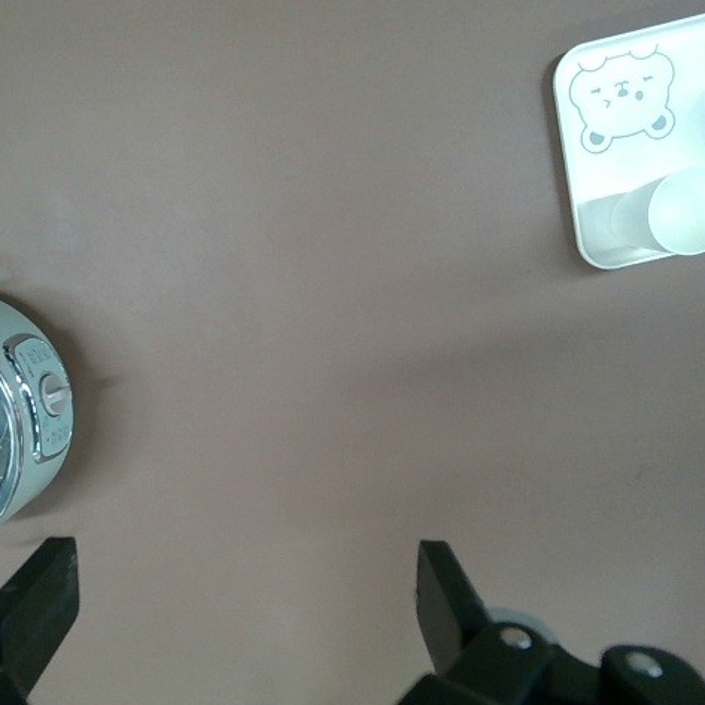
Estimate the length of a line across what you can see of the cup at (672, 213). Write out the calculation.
Actual size: about 6.9 cm
Endpoints: (672, 173), (672, 252)
Size in the image = 252 - 173 = 79 px
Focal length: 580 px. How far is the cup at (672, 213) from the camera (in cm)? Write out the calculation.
Distance = focal length * actual size / size in the image = 580 * 6.9 / 79 = 50.7 cm
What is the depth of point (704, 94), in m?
0.567
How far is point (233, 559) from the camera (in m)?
0.657
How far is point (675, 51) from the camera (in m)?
0.561
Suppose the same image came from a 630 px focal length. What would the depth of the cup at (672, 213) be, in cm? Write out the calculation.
Distance = focal length * actual size / size in the image = 630 * 6.9 / 79 = 55.0 cm
